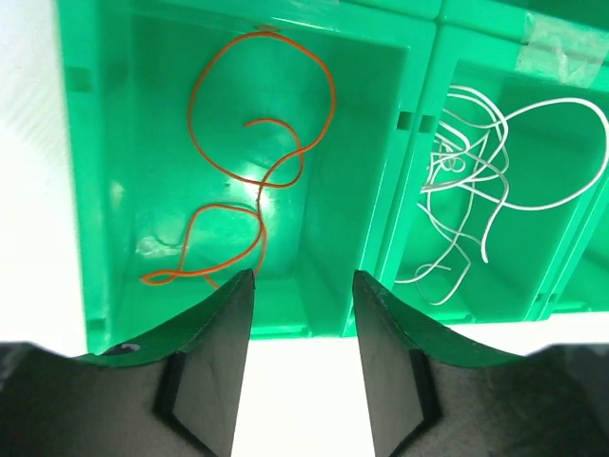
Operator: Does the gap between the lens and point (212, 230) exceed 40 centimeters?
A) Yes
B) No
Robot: B
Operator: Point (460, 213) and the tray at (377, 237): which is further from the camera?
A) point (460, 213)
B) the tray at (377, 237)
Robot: A
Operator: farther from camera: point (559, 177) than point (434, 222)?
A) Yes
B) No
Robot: B
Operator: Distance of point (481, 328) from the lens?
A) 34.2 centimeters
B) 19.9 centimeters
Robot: A
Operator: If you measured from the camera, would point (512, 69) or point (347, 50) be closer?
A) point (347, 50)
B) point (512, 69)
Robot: B
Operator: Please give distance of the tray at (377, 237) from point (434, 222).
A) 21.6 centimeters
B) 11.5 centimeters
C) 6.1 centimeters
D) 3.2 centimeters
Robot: B
